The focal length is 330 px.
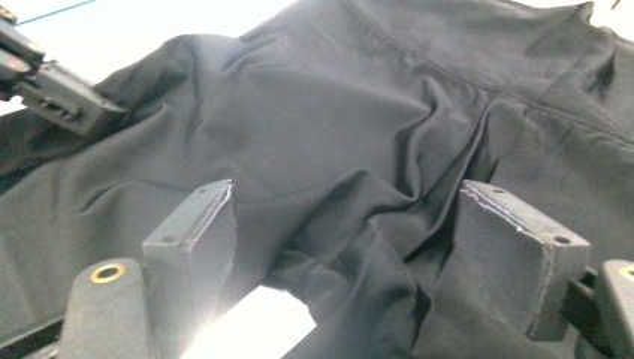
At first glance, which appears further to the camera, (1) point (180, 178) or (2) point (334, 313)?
(1) point (180, 178)

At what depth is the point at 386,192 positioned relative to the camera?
6.34 inches

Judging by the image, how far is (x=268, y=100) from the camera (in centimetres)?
20.5

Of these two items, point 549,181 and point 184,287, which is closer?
point 184,287

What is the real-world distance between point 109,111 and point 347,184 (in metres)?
0.13

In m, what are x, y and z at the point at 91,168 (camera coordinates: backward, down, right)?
(-0.170, -0.006, -0.118)

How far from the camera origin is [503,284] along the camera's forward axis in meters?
0.08

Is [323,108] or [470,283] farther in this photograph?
[323,108]

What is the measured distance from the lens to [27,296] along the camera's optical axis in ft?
0.40

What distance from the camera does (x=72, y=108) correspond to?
16.5 cm

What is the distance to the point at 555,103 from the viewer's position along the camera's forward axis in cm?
20.4

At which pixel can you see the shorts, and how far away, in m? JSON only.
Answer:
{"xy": [359, 135], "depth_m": 0.188}

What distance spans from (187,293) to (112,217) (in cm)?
11.4

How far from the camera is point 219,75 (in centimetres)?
22.0

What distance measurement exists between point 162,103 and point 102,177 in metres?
0.06

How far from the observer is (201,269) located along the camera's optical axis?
0.227 ft

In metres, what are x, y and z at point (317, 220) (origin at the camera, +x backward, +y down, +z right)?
(-0.154, 0.020, 0.001)

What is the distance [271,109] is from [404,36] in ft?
0.41
